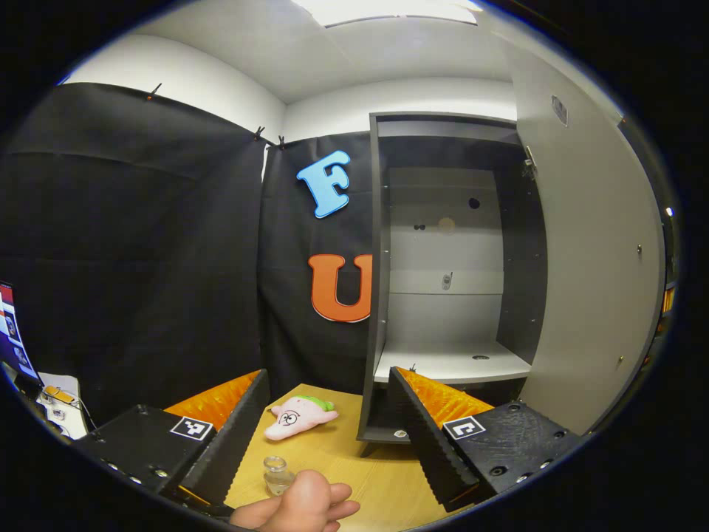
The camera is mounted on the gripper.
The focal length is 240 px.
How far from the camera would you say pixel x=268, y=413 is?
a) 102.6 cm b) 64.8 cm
b
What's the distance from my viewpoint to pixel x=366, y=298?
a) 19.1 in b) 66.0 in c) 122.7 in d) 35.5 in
d
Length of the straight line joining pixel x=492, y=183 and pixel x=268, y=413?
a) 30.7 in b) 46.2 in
b
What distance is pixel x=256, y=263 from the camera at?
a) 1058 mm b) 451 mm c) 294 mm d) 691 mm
a
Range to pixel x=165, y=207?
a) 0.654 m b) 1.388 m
a
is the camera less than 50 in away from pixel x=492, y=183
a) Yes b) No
a
